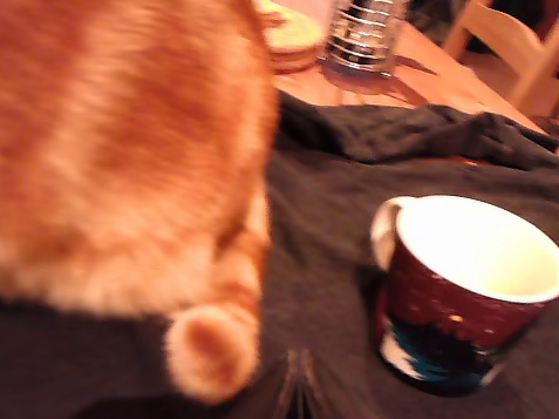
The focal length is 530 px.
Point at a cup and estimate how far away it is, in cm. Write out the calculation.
Location: (475, 272)
Endpoints: (467, 198), (478, 388)
Size in the image = sqrt((478 - 467)**2 + (388 - 198)**2) = 190 px
Actual size ~ 10.1 cm
Distance = focal length * actual size / size in the image = 530 * 10.1 / 190 = 28.2 cm
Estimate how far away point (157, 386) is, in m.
0.252
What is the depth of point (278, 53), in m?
0.596
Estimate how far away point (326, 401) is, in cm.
9.9
